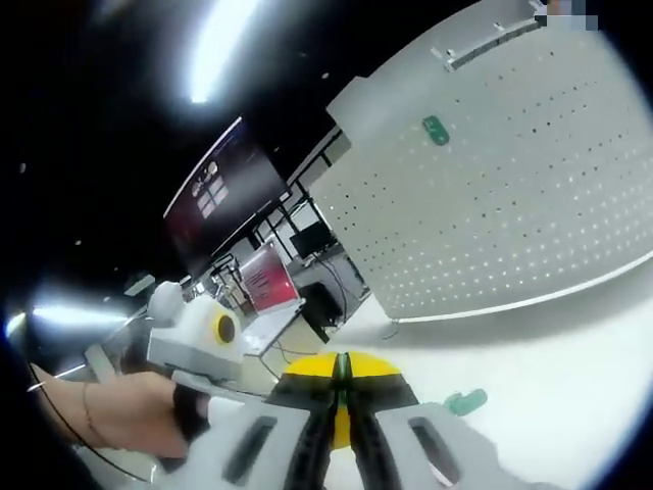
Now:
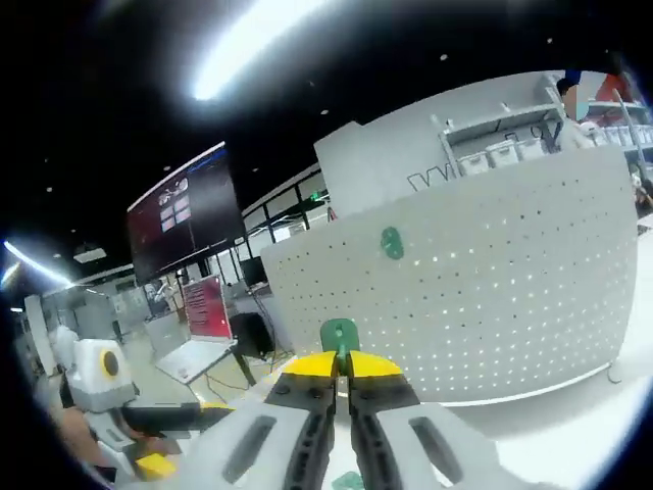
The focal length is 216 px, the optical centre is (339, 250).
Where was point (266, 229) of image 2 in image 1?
[306, 203]
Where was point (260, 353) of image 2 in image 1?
[329, 320]
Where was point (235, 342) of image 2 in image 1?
[303, 301]
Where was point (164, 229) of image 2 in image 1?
[206, 215]
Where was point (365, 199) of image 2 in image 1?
hidden
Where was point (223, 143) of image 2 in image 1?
[241, 118]
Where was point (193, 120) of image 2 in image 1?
[200, 124]
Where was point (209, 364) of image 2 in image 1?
[279, 332]
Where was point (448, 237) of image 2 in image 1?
[484, 110]
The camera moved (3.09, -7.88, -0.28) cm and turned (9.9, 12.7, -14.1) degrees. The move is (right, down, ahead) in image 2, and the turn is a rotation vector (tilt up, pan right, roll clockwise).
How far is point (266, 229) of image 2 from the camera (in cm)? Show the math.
Match in image 1: (306, 203)
Lens distortion: small
Without the rotation = (306, 203) rotated by (-9.9, -12.7, 14.1) degrees = (265, 227)
Shift in y = 227 - 229 = -2 px, too small to triangulate
Depth ≈ 495.3 cm
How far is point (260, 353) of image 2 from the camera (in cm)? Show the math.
Match in image 1: (329, 320)
Lens distortion: too large to triangulate
Depth ≈ 225.0 cm
